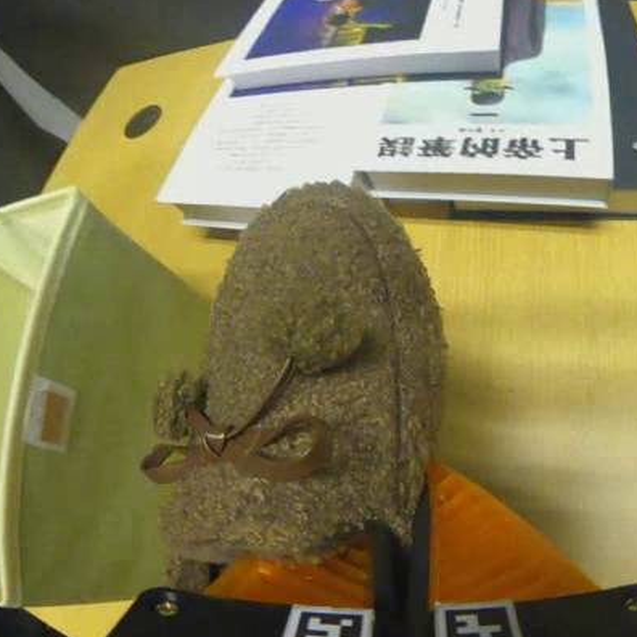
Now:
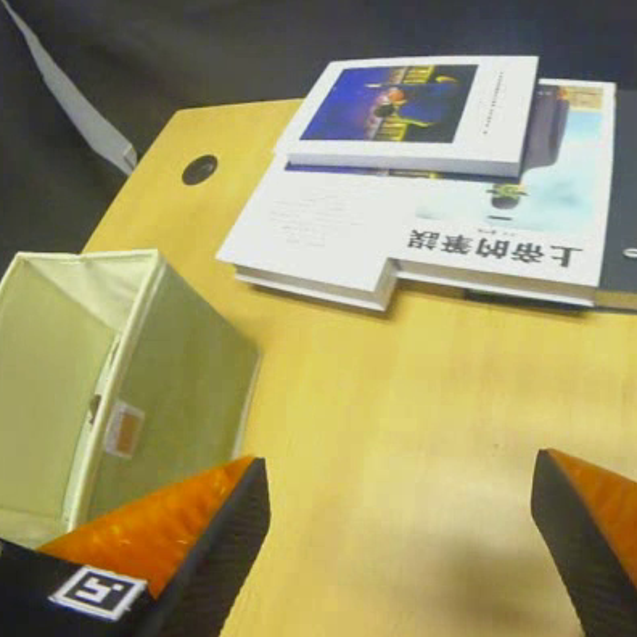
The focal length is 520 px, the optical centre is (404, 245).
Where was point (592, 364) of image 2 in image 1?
[612, 280]
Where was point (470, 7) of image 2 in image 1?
out of view
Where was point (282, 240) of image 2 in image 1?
[231, 169]
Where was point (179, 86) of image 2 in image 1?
[120, 43]
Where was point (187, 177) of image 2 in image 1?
[130, 131]
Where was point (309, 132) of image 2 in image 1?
[255, 51]
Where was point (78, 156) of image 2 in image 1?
[24, 138]
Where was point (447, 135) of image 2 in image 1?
[413, 33]
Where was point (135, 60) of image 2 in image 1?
[72, 22]
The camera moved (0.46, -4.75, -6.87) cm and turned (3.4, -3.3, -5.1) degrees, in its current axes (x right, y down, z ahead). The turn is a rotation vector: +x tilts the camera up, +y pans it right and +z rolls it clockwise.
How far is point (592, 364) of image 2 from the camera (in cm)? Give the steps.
Match in image 1: (612, 280)
Lens distortion: too large to triangulate
Estimated depth ≈ 38.1 cm
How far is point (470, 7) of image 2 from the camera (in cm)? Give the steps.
Match in image 1: out of view, so can't triangulate
Estimated depth ≈ 55.1 cm
